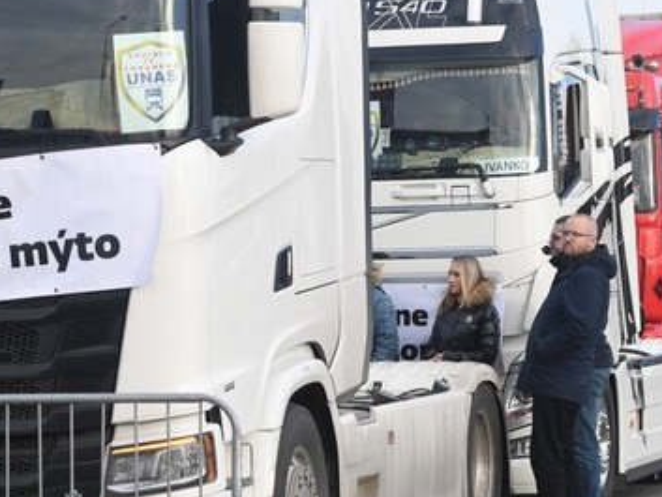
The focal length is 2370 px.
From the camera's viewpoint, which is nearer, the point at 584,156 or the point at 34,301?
the point at 34,301

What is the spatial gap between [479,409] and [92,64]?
14.8 ft

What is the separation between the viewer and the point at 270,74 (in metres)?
8.79

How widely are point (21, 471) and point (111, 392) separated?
1.45 ft

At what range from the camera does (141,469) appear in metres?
8.51

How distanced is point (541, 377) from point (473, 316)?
2.26 feet

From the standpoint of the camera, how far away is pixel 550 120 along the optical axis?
46.7 ft

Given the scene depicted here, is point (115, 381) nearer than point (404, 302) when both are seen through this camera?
Yes

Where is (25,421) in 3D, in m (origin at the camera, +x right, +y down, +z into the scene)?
(-1.08, 0.61, 8.47)

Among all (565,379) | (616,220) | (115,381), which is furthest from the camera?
(616,220)

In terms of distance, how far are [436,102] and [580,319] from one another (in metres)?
2.16

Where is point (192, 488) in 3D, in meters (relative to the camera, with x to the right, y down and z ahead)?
(-0.50, 0.86, 8.54)

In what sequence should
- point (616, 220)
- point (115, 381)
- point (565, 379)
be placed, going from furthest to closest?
point (616, 220) → point (565, 379) → point (115, 381)

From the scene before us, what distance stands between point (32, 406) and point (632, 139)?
10930 millimetres

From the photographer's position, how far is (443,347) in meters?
13.4

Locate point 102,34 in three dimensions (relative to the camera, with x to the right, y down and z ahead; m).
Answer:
(-0.83, -0.78, 8.63)

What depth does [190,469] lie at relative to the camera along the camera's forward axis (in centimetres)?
854

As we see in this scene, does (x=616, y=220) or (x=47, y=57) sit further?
(x=616, y=220)

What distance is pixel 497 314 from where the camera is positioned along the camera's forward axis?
13.6m

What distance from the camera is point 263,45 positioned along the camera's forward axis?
28.9 ft

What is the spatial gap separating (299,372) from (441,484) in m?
2.43

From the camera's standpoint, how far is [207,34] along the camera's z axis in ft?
28.8

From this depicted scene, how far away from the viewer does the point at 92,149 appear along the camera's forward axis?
856 centimetres
